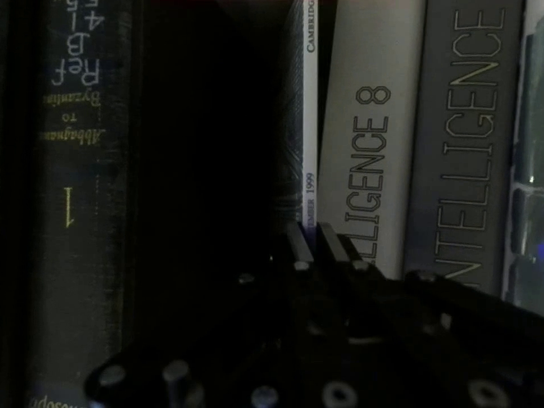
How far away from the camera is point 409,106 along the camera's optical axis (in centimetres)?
18.2

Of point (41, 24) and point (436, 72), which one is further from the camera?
point (436, 72)

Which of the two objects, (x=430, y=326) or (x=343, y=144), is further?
(x=343, y=144)

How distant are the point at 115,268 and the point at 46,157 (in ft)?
0.17

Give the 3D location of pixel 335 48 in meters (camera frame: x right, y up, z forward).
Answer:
(0.030, 0.076, 0.194)

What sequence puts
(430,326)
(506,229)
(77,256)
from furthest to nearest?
(506,229), (77,256), (430,326)

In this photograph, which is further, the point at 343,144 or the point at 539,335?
the point at 343,144

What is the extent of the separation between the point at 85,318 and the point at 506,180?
0.583 feet

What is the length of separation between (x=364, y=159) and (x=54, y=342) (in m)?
0.15

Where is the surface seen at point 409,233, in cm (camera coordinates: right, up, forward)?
(6.0, -1.3, 17.9)

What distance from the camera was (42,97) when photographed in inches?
5.77

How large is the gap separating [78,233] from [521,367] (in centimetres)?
14.5

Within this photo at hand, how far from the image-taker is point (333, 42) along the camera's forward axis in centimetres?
19.6

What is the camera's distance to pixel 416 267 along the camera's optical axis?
0.579 feet

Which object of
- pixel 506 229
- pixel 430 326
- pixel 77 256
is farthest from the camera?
pixel 506 229

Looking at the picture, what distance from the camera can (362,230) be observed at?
0.18 m

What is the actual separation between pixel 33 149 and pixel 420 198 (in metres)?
0.16

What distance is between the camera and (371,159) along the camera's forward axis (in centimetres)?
18.5

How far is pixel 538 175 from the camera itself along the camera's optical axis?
16.6 centimetres

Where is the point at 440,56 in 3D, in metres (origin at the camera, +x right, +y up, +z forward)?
(0.073, 0.065, 0.177)

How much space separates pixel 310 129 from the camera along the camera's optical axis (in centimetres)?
15.8

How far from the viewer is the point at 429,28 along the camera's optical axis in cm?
18.0
